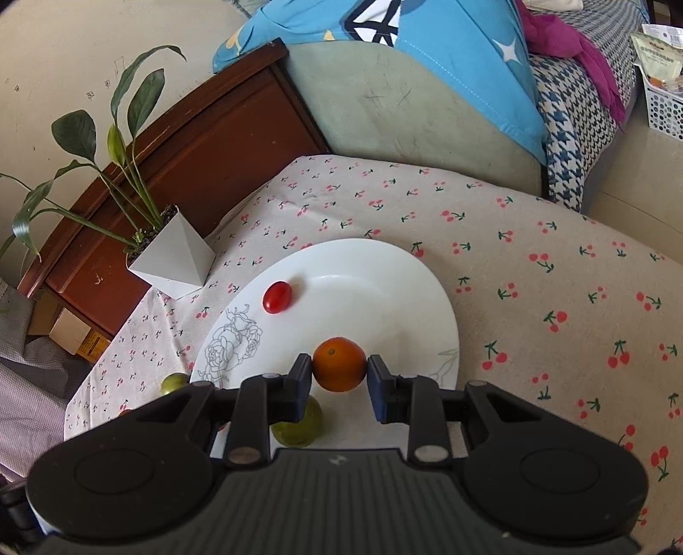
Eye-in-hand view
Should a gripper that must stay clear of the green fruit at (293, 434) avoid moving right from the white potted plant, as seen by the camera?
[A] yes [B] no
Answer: [A]
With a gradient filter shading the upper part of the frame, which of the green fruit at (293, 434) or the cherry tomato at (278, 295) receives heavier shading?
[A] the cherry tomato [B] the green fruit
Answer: [A]
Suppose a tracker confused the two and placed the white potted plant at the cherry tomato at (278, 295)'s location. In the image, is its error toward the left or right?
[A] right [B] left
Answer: [A]
